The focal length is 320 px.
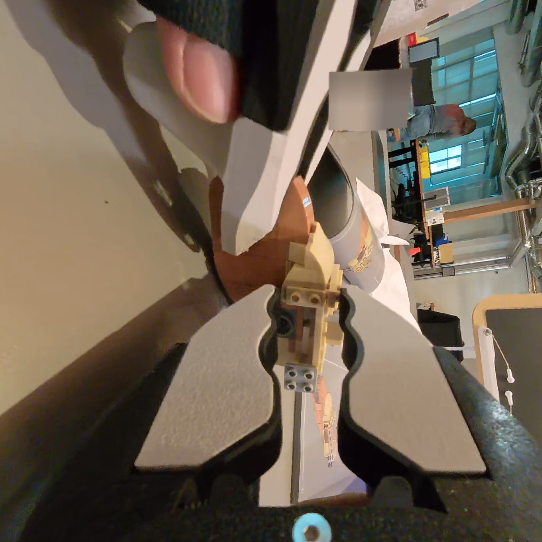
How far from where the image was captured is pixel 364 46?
135 mm

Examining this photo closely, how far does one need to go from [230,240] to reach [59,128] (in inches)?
2.27

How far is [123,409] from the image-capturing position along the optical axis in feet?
0.245

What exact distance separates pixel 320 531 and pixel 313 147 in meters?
0.132

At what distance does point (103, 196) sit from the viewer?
0.376 ft

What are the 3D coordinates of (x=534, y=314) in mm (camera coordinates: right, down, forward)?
(477, 81, 515)

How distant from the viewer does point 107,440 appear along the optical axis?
0.067 m

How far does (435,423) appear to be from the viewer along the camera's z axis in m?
0.064

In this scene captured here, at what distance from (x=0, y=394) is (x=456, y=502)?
0.332ft

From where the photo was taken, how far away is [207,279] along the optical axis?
150 millimetres

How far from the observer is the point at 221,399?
7.5 centimetres

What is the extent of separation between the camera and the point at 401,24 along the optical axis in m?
0.319

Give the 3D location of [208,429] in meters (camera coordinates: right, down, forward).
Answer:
(-0.013, 0.035, 0.068)

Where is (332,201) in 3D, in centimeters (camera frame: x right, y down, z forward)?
(5.1, -5.2, 26.0)

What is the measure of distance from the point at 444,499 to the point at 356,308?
0.209ft

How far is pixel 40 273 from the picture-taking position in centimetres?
9.4
